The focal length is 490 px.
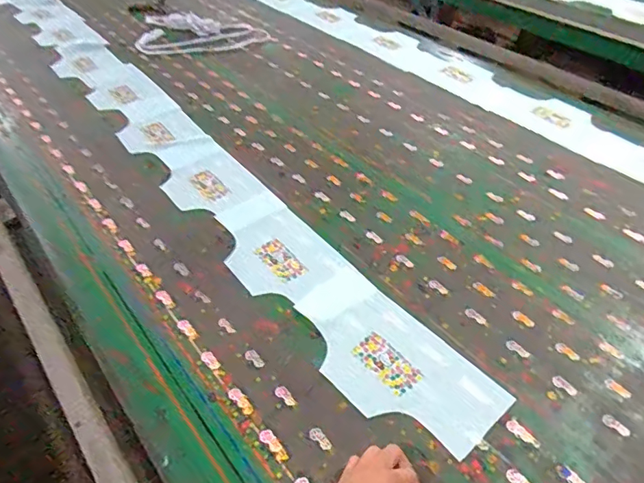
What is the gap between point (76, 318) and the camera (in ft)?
2.81

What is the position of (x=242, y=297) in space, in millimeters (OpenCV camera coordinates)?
(-128, 91, 793)

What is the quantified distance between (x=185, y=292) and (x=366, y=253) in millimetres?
315

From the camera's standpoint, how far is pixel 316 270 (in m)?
0.83

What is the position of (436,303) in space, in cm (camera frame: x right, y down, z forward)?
(18.2, 10.0, 77.4)

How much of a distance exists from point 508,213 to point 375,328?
372 mm

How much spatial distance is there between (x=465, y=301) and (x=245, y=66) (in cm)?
96.0

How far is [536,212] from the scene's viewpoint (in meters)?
0.91

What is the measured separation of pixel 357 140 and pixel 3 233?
29.43 inches

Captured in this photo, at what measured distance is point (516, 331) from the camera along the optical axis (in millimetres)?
723

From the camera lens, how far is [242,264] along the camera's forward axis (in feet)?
2.76

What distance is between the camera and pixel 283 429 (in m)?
0.63

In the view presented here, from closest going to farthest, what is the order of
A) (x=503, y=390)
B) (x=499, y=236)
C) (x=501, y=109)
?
(x=503, y=390) → (x=499, y=236) → (x=501, y=109)

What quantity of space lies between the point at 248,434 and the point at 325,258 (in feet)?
1.08

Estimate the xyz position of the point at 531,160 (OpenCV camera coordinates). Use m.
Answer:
(0.442, -0.170, 1.022)

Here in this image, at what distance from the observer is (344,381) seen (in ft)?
2.21

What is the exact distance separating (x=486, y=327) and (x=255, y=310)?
35.9 cm

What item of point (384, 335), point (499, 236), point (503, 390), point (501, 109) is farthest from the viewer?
point (501, 109)

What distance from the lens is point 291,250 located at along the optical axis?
2.836ft

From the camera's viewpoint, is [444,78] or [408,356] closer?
[408,356]

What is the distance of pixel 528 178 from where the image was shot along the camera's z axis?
3.219ft

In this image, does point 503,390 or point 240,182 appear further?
point 240,182

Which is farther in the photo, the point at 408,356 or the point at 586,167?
the point at 586,167
